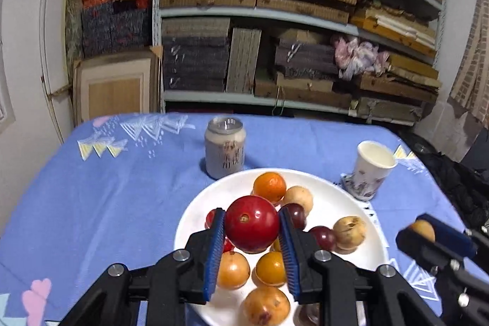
Query: Should a centred tool travel away from or towards the right side of the frame to grab the white plate at pixel (333,203)?
Result: towards
Query: Would a block dropped immediately to the image-right of the paper cup crowd the space between the paper cup and the dark red round fruit at pixel (251,218)?
Result: no
Query: Suppose the paper cup and the dark red round fruit at pixel (251,218) swapped spots. In the image, which side of the paper cup would the dark red round fruit at pixel (251,218) then be on: left or right?
Result: right
Query: If a fog effect that thickens with distance were added to this image, which of the paper cup or the dark red round fruit at pixel (251,218) would look more washed out?
Result: the paper cup
Query: Is it false that the dark red round fruit at pixel (251,218) is closer to the camera than the paper cup?
Result: no
